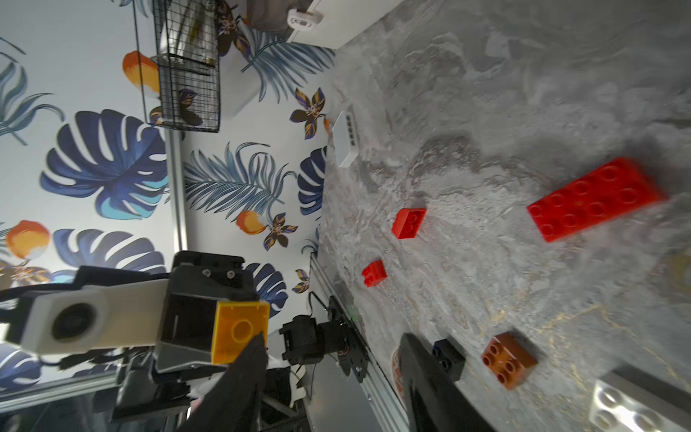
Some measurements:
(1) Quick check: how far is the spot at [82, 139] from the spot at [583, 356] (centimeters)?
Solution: about 86.9 centimeters
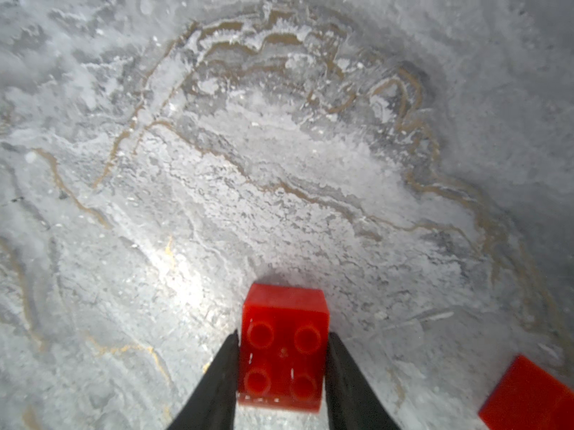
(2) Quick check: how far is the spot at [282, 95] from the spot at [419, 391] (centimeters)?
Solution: about 13.3 centimeters
